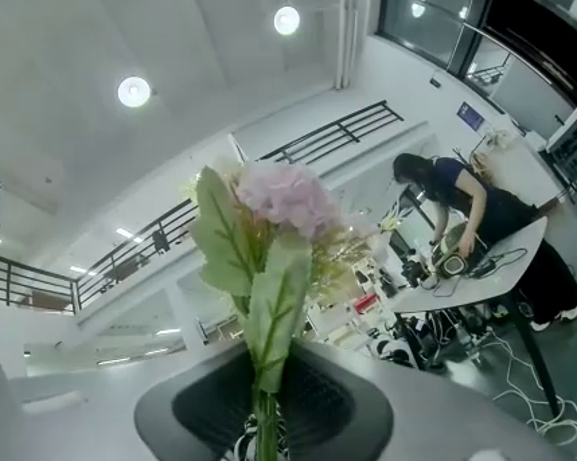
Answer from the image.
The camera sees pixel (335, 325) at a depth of 2.39 metres.
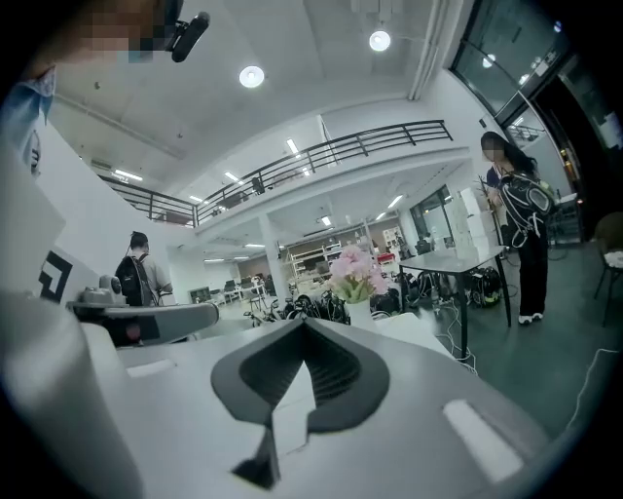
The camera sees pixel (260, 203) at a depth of 3.18 metres.
